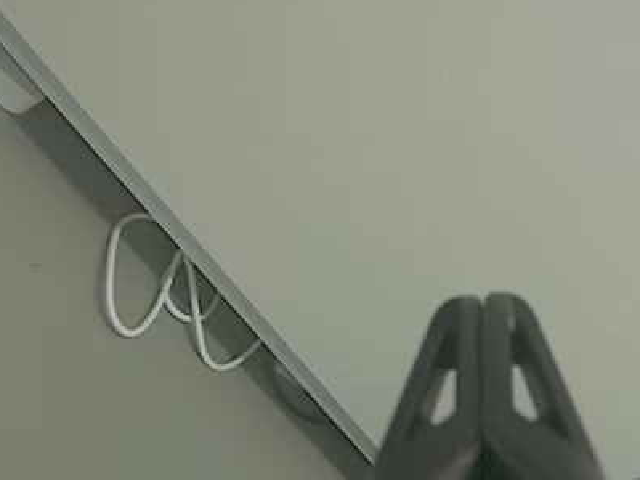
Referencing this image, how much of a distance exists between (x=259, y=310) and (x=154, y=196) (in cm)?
15.3

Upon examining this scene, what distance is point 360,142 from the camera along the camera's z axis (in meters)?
0.718

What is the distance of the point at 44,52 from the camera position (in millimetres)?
750

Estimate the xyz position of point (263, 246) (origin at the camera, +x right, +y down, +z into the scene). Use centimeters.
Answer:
(-5.1, 0.6, 80.3)

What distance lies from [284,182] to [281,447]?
12.98 inches

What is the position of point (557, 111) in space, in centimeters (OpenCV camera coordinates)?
(20.4, -11.3, 65.5)

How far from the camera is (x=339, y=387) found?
0.883 metres

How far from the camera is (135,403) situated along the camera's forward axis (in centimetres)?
77.9

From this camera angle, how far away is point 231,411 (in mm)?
879

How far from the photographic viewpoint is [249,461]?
2.841 feet

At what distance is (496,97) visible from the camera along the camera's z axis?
26.11 inches

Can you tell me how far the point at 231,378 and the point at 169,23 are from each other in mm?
387

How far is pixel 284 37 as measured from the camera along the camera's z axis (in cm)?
68.5

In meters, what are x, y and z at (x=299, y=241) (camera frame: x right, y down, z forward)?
(-0.017, 0.001, 0.791)

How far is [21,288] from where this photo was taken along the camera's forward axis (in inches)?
29.06
